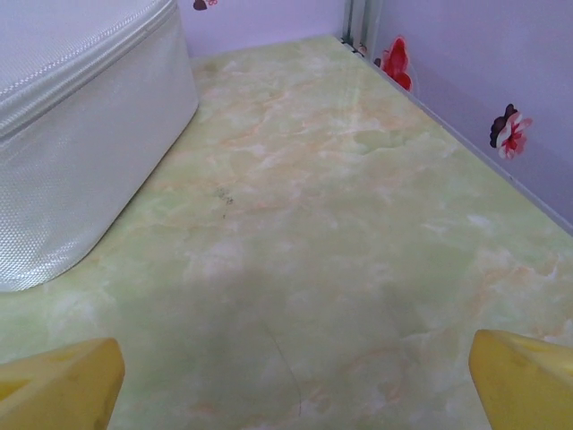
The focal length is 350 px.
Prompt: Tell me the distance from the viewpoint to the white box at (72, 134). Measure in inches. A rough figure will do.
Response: 7 inches

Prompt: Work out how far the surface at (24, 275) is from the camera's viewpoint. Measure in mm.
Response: 177 millimetres

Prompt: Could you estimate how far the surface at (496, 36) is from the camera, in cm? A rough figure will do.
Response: 29 centimetres

